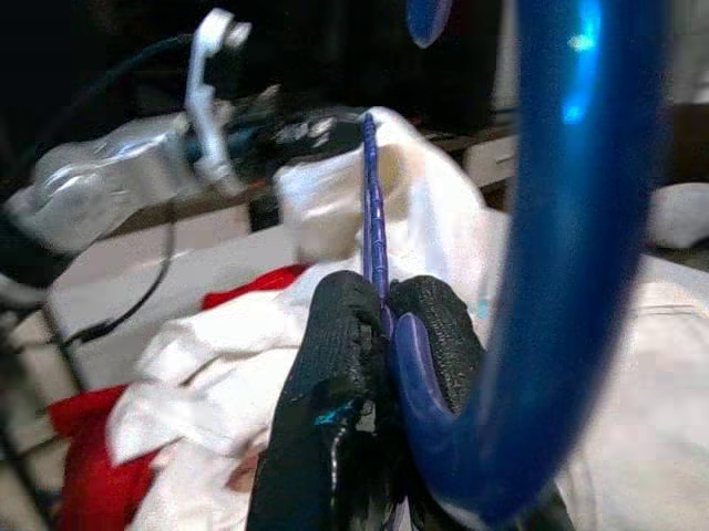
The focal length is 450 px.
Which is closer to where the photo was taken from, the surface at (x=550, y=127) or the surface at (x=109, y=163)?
the surface at (x=550, y=127)

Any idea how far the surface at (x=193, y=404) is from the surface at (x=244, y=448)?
approx. 50 millimetres

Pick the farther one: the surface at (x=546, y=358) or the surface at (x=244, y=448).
the surface at (x=244, y=448)

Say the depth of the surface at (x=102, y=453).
approx. 328 millimetres

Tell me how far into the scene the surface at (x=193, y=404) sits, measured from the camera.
approx. 316 millimetres

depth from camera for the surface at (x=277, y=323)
approx. 350 millimetres

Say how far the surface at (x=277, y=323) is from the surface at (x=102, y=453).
approx. 156 millimetres

